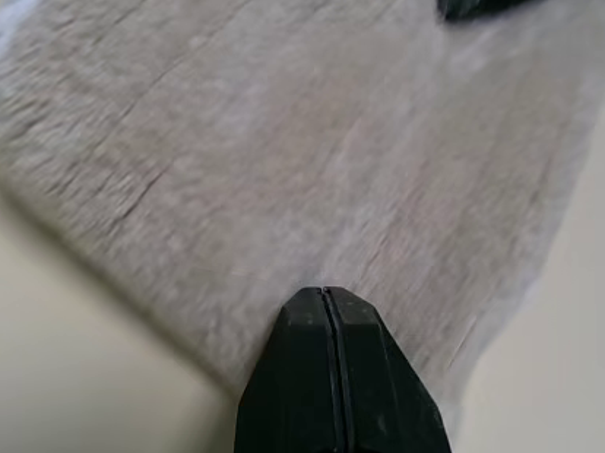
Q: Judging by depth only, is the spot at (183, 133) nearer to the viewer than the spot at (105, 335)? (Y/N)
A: N.
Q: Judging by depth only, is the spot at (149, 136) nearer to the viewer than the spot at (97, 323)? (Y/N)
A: N.
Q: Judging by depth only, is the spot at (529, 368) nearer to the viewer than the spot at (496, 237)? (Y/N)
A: Y.
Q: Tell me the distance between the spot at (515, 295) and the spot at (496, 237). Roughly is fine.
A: 23 mm.
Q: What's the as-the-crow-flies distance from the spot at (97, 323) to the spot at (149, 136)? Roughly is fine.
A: 64 mm.
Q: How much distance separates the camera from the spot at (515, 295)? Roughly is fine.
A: 164 mm.
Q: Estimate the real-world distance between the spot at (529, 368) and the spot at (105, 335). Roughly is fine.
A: 98 mm.
